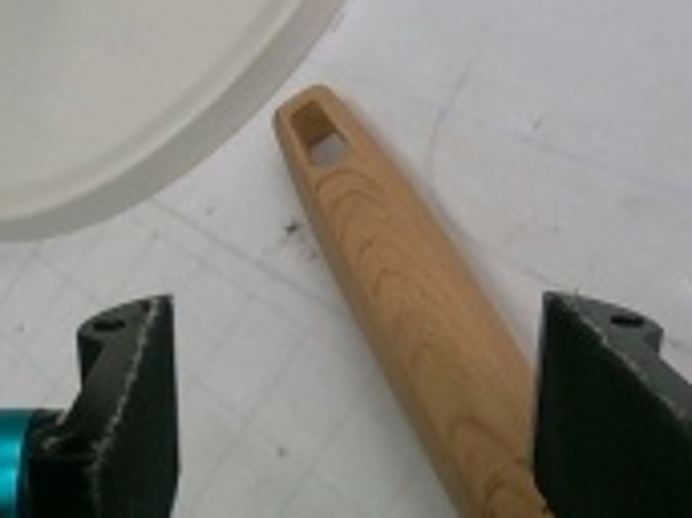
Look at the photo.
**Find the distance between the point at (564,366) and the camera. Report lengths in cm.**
9.4 centimetres.

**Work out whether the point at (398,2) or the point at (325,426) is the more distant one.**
The point at (398,2).

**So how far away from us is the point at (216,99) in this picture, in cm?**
22.1 centimetres.

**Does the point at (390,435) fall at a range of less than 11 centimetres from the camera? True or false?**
False.

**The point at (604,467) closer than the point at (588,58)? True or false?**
True.

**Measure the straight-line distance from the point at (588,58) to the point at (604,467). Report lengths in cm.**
12.1 centimetres.

